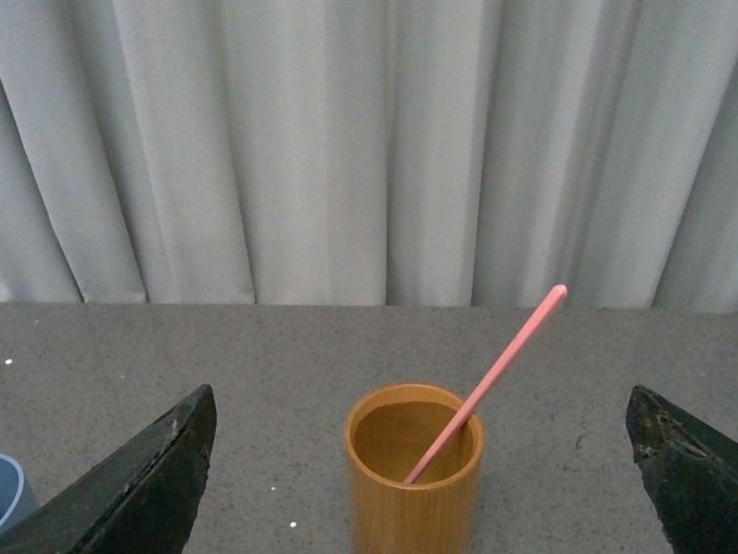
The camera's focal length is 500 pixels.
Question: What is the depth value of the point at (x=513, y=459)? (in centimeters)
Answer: It's about 43.0 centimeters away.

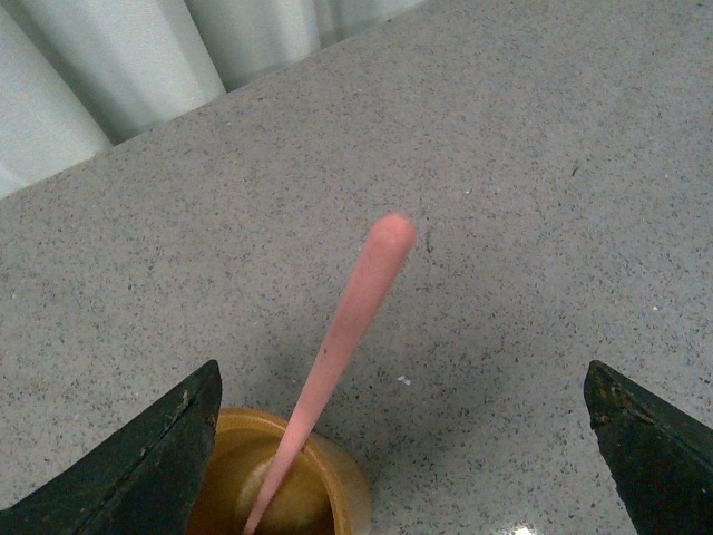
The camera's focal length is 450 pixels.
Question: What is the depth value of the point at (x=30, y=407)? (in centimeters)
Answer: It's about 28.1 centimeters away.

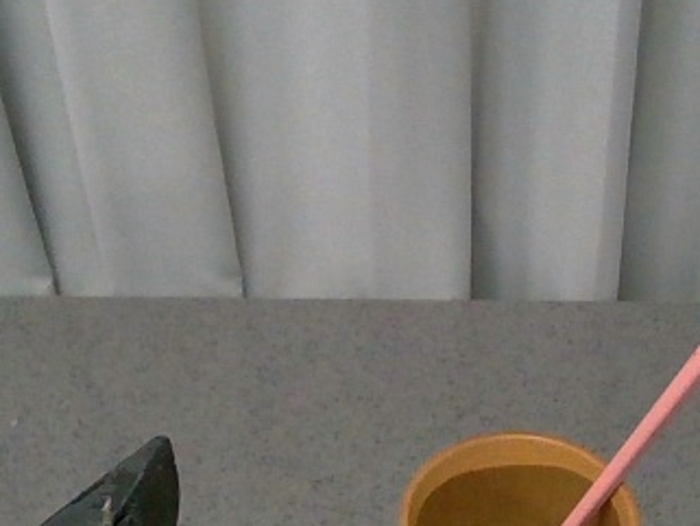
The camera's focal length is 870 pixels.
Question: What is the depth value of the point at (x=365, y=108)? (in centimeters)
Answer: It's about 56.9 centimeters away.

